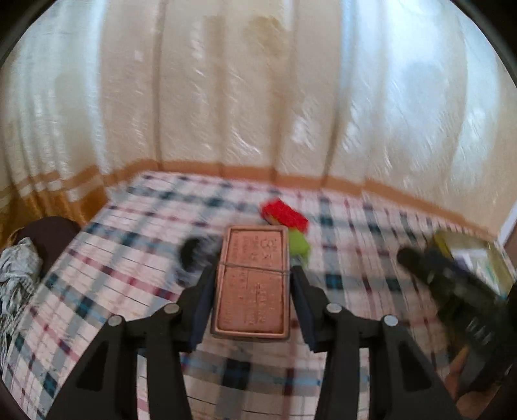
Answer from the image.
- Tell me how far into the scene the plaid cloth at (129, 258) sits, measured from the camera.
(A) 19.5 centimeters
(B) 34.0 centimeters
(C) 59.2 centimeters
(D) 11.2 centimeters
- (A) 19.5 centimeters
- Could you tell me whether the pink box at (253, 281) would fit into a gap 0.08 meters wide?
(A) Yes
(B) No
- (A) Yes
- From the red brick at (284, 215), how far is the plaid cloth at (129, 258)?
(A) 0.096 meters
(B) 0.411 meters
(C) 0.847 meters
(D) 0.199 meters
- (D) 0.199 meters
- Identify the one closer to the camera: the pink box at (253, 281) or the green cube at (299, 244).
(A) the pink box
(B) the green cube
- (A) the pink box
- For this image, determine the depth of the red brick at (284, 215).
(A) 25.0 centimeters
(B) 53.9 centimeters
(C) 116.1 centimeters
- (A) 25.0 centimeters
